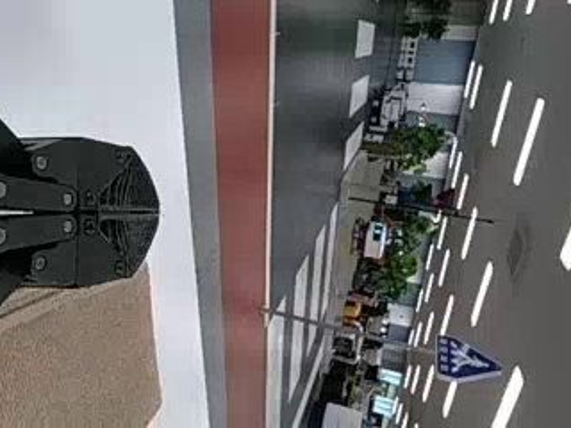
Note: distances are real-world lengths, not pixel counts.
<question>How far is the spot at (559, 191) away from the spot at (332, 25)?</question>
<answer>~3.16 m</answer>
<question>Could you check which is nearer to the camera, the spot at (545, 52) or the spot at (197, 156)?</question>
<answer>The spot at (197, 156)</answer>
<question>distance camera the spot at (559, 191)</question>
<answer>~4.19 m</answer>
